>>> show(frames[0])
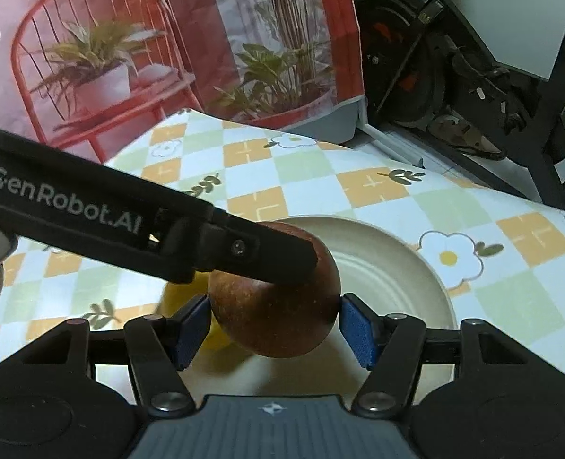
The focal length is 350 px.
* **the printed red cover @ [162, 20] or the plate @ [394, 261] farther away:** the printed red cover
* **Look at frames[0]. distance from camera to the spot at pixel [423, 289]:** 21 cm
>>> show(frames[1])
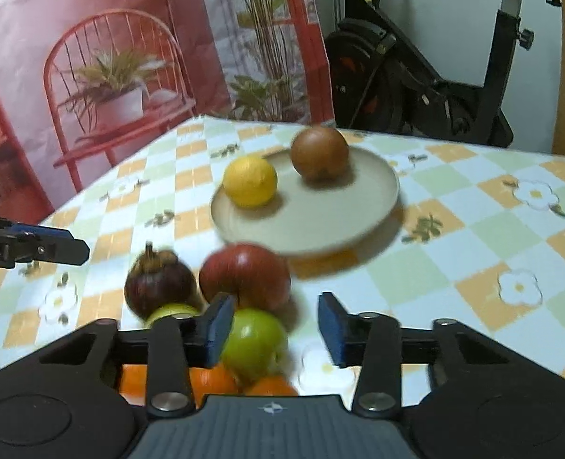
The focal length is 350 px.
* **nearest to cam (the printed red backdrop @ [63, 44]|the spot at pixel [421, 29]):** the printed red backdrop @ [63, 44]
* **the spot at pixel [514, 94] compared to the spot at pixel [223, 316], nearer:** the spot at pixel [223, 316]
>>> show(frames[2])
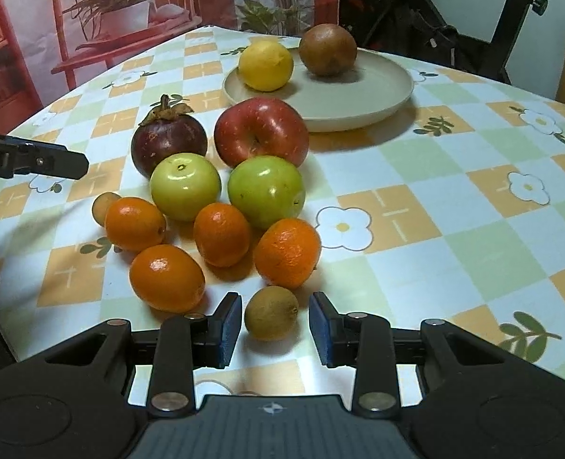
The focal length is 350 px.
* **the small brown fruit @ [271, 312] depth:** 15 cm
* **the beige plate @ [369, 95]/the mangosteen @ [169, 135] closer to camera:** the mangosteen
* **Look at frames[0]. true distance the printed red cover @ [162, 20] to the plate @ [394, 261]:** 75 cm
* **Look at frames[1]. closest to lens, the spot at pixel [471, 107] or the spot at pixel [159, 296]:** the spot at pixel [159, 296]
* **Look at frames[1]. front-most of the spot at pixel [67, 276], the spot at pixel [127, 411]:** the spot at pixel [127, 411]
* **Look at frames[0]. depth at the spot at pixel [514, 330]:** 19 cm
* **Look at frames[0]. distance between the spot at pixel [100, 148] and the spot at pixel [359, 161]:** 70 cm
